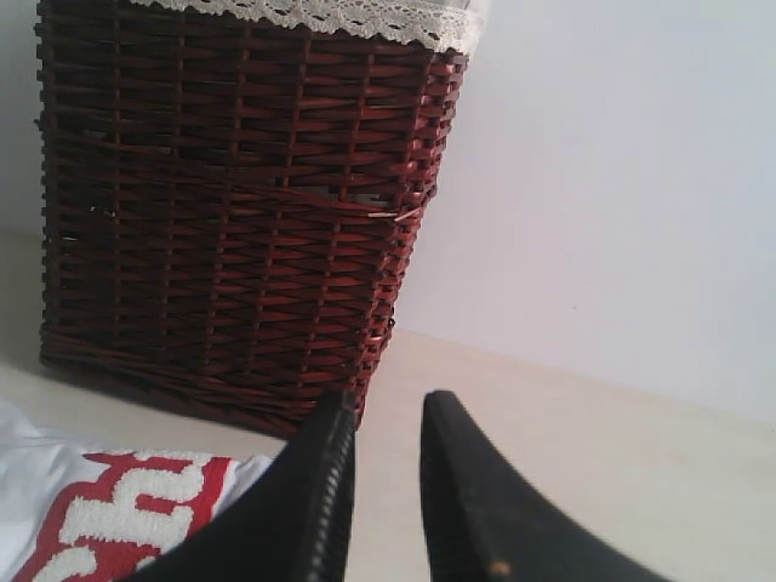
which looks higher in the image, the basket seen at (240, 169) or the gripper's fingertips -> The basket seen at (240, 169)
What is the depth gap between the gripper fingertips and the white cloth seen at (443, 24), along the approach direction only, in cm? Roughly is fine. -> 28 centimetres
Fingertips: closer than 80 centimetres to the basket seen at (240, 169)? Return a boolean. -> True
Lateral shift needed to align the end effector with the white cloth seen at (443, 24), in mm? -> 37 millimetres right
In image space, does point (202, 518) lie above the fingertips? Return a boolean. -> False
